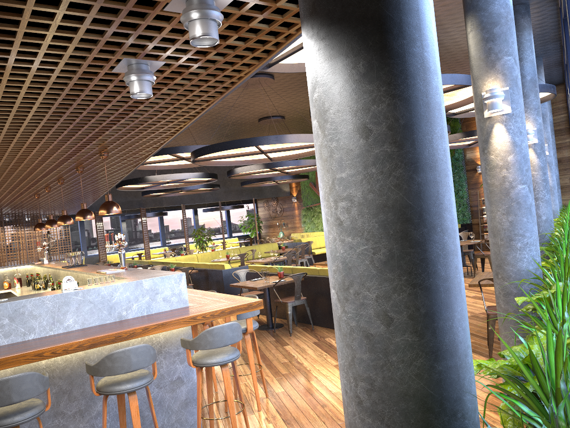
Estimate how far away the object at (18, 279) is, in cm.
993.3
